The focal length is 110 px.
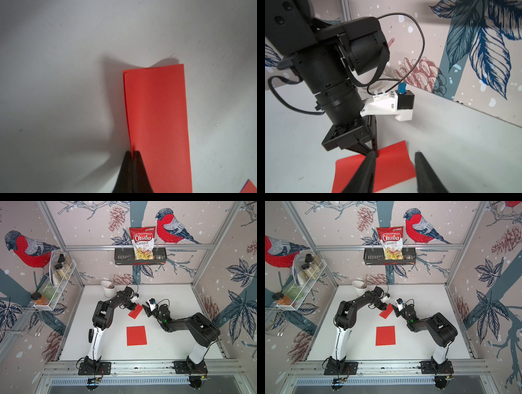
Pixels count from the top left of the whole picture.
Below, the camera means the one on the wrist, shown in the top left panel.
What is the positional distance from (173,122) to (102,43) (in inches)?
3.66

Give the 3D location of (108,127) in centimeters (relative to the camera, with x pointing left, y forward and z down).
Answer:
(1.7, 9.4, 2.5)

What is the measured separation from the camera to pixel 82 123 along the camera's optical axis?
0.089 m

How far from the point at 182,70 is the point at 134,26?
5.8 cm

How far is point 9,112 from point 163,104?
4.61 inches

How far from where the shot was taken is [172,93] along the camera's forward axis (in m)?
0.102

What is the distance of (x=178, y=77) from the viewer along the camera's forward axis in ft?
0.331

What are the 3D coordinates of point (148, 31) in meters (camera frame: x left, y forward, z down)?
(-0.017, 0.091, -0.052)

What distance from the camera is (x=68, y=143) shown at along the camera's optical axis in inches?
3.48

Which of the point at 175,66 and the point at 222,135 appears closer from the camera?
the point at 175,66

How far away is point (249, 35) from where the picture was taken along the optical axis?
0.115m

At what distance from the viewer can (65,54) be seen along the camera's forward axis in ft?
0.265

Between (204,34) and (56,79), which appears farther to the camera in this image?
(204,34)

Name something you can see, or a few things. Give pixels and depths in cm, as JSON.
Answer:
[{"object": "folded red paper strip", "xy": [157, 125], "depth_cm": 10.2}]

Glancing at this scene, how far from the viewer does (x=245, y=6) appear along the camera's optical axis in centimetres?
11.1

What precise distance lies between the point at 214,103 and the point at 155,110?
7.0cm

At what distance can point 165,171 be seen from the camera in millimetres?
108

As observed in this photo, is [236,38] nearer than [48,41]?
No
